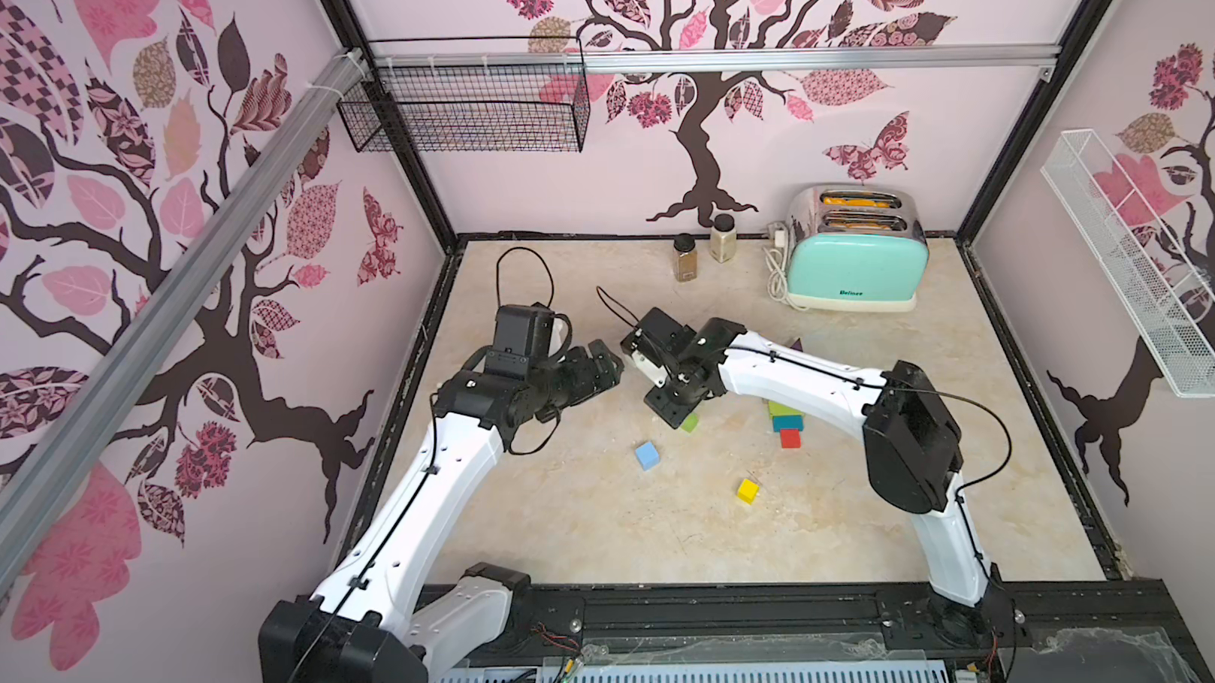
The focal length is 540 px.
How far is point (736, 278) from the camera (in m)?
1.175
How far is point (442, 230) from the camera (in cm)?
121.2
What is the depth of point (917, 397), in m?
0.526
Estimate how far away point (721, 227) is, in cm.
113.1
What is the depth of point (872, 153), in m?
1.132
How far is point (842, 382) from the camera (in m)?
0.551
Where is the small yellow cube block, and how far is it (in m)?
(749, 491), 0.857 m
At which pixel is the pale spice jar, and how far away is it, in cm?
(723, 234), 113.4 cm
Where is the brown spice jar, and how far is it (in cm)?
(687, 266), 112.7 cm
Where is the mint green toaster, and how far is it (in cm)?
(863, 247), 100.2 cm
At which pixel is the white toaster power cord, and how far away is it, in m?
(778, 263), 1.078 m
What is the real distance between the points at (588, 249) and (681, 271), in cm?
23.7
